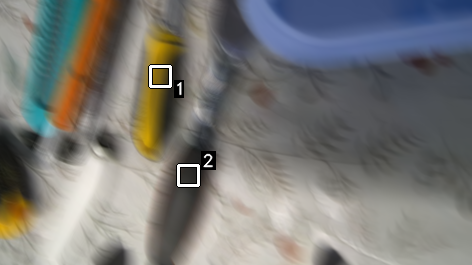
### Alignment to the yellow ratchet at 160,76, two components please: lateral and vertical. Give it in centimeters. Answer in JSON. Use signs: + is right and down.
{"right_cm": -3.1, "down_cm": -2.5}

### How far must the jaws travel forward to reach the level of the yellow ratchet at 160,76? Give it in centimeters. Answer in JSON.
{"estimate_cm": 8.5}

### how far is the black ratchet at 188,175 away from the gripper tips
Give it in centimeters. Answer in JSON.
{"estimate_cm": 6.5}

